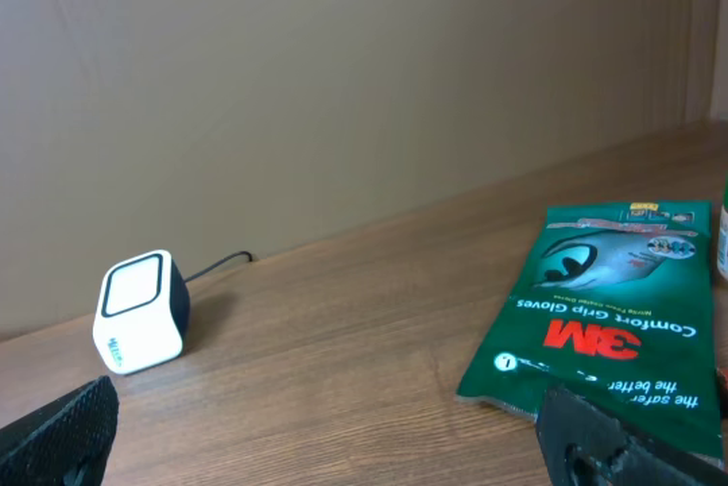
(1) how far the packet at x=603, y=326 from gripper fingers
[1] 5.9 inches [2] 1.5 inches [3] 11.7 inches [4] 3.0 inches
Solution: [3]
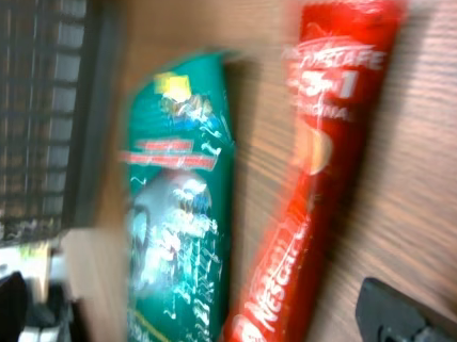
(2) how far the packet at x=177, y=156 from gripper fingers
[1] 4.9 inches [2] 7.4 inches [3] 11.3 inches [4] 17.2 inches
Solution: [1]
